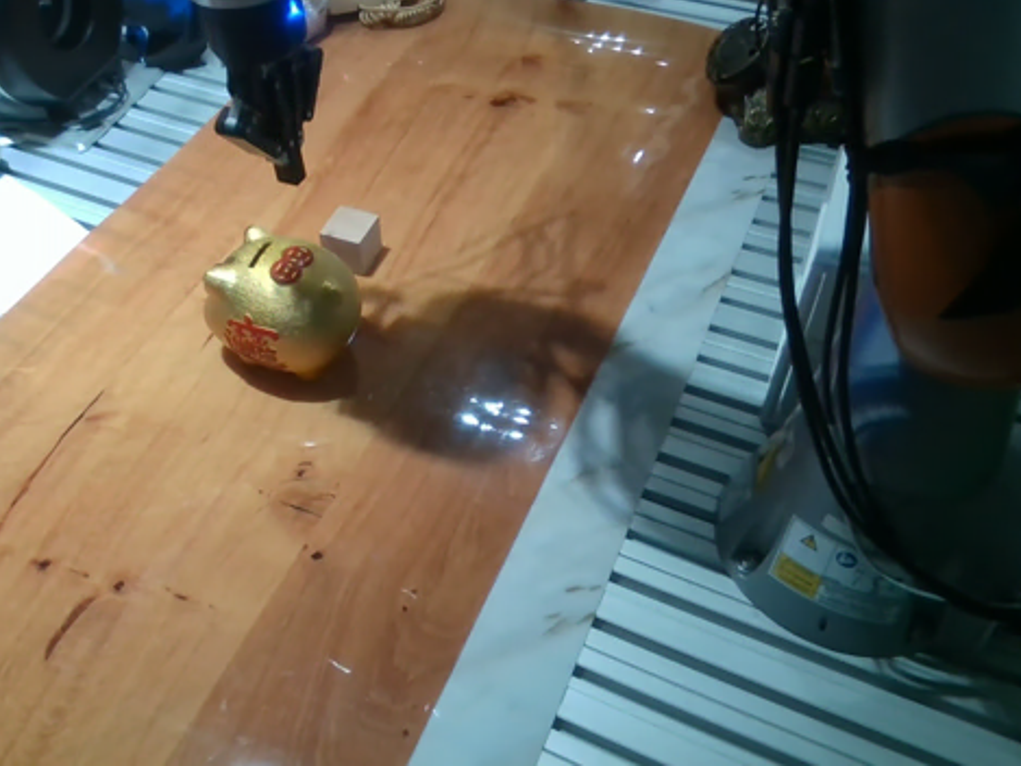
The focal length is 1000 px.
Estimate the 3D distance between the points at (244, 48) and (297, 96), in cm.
7.8
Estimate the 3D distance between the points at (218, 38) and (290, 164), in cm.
12.8
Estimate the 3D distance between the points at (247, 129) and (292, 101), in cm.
6.2
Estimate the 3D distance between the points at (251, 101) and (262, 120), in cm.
3.8
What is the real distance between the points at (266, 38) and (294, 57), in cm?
5.5
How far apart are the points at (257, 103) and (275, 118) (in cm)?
2.5
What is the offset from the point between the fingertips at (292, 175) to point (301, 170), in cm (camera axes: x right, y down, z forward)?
0.8, -0.3, -0.3
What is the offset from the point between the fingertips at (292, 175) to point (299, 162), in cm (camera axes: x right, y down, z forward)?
0.7, -0.9, -1.0
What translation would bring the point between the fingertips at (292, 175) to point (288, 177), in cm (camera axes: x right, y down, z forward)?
-0.1, 0.5, -1.7
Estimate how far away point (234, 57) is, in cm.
72.6
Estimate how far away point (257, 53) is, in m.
0.721
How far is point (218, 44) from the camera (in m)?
0.725
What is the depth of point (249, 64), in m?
0.727
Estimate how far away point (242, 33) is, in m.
0.710
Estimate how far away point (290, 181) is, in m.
0.837
